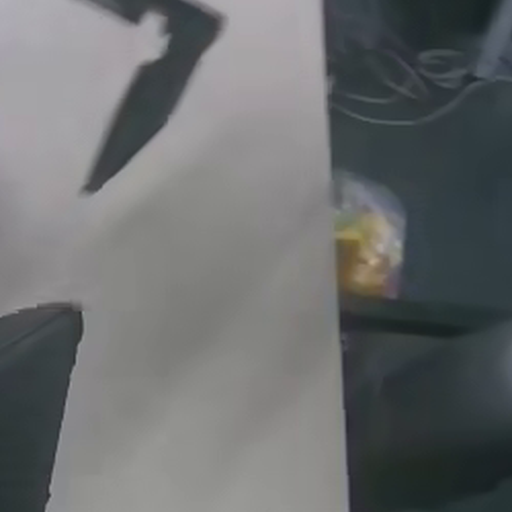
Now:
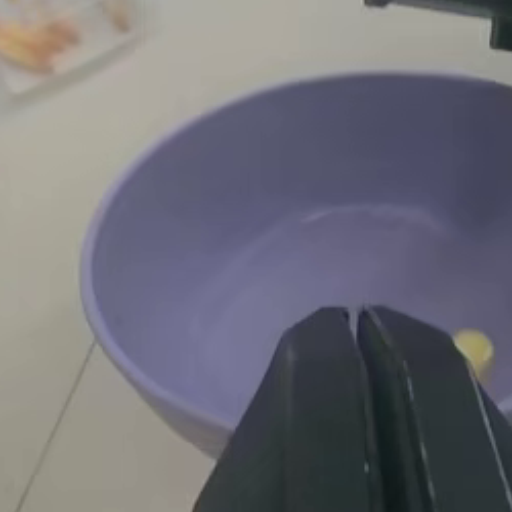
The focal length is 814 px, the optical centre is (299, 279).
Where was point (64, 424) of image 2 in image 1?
out of view
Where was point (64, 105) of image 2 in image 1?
out of view
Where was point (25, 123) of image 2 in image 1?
out of view
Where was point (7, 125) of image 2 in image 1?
out of view
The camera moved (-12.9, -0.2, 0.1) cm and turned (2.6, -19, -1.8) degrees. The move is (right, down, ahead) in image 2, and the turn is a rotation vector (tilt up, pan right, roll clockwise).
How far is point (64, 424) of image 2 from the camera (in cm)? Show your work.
Same point in image 1: out of view, so can't triangulate
Depth ≈ 34.5 cm
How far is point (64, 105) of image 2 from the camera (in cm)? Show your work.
Same point in image 1: out of view, so can't triangulate
Depth ≈ 49.6 cm
